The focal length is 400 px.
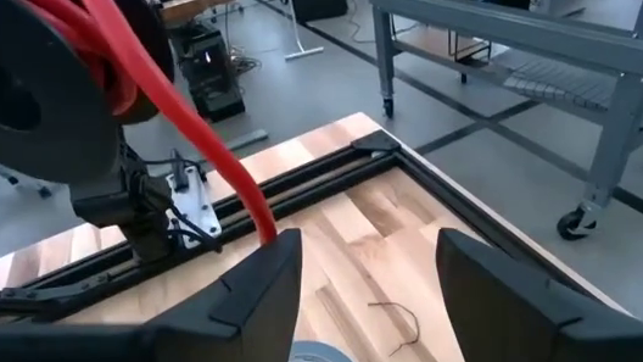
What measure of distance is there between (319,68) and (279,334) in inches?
117.59

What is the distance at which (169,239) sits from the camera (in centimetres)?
52.2

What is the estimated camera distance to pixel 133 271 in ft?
1.69

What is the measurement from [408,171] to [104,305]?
44.8cm

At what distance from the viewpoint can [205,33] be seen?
2.29 m

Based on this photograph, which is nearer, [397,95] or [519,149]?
[519,149]

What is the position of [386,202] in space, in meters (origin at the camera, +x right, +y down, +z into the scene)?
(0.092, 0.031, 0.554)

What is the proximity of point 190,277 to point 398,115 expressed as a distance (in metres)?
1.90

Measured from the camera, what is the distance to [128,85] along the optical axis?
111 millimetres

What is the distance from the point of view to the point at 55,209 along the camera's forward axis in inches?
82.74

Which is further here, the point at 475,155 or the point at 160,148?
the point at 160,148

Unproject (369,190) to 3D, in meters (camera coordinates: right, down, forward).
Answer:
(0.071, 0.014, 0.579)

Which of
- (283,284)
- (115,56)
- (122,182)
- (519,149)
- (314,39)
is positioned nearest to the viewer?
(283,284)

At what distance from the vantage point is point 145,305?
0.49 meters

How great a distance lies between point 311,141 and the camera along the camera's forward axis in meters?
0.70

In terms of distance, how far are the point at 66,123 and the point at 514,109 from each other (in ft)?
7.57

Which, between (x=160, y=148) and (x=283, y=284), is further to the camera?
(x=160, y=148)

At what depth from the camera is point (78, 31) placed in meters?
0.10

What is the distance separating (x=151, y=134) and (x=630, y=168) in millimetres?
2592

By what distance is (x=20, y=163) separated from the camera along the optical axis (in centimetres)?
12.8

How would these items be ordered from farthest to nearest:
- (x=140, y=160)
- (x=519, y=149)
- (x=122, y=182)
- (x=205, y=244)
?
1. (x=519, y=149)
2. (x=205, y=244)
3. (x=140, y=160)
4. (x=122, y=182)

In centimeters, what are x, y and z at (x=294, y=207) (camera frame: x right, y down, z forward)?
(-3.9, 3.8, 57.0)

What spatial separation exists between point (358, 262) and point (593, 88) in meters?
1.17
